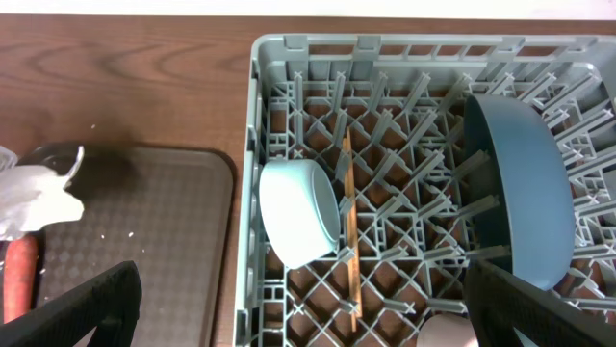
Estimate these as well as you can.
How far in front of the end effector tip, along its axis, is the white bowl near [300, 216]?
178 mm more.
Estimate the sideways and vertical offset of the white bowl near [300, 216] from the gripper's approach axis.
It's 5 mm left and 89 mm down in the gripper's frame.
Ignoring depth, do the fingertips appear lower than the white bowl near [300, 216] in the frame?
Yes.
